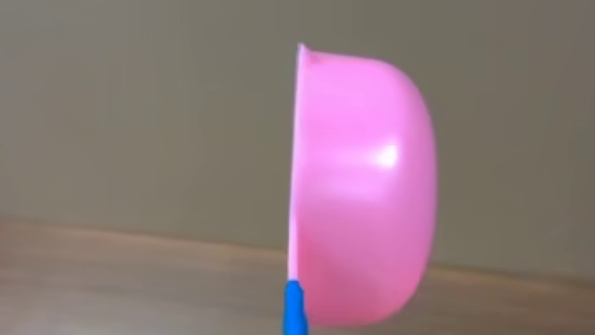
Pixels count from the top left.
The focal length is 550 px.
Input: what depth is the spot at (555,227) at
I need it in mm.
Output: About 507 mm.
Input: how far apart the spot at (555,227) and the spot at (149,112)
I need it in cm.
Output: About 42.1 cm.
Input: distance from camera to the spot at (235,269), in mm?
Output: About 638 mm.
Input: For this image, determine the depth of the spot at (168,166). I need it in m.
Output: About 0.628 m.
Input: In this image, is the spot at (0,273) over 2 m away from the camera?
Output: No.
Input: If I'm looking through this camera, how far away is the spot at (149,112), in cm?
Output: About 58.3 cm.
